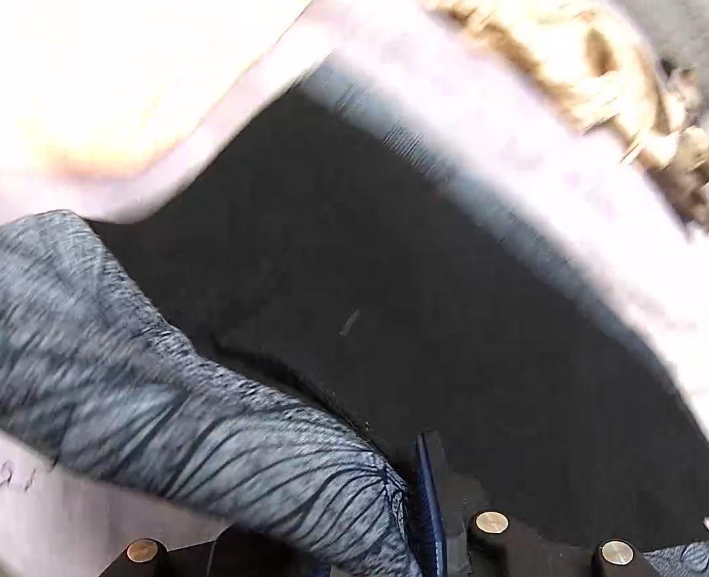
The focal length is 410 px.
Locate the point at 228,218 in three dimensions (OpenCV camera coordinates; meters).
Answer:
(-0.062, -0.035, 0.197)

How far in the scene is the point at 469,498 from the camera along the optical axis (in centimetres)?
8.0

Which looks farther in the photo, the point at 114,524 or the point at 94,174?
the point at 94,174

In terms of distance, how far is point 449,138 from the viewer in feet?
1.075

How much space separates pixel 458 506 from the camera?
7.7 centimetres

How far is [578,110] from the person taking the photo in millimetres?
463

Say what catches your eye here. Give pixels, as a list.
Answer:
- pants [124,362]

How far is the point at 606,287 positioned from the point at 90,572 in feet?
1.535

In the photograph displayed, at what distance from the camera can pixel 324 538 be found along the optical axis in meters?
0.066

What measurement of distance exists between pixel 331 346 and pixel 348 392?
2.2 cm

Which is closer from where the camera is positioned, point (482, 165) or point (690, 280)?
point (482, 165)

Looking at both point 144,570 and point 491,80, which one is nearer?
point 144,570

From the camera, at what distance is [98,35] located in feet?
0.593

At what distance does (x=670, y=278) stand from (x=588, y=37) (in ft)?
1.373

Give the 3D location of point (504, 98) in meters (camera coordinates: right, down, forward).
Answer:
(0.160, -0.213, 0.399)

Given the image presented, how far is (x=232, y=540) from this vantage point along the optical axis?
6.7 cm

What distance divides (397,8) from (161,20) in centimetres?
25.0

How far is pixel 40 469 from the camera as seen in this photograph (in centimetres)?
12.9
